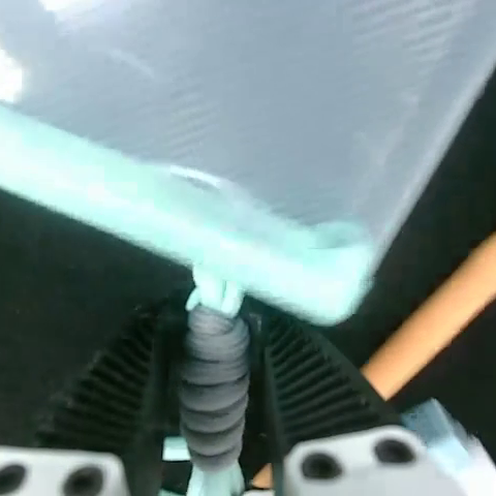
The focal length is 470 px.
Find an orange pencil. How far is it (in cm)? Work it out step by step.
Position in the image: (460, 300)
Endpoints: (449, 278), (480, 311)
Size in pixels = sqrt((480 - 449)^2 + (311 - 278)^2) = 45 px
True size ≈ 1.1 cm
Depth = focal length * true size / size in pixels = 470 * 1.1 / 45 = 11.5 cm
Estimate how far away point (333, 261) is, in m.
0.12
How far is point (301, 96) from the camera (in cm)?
10.7
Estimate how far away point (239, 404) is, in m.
0.11
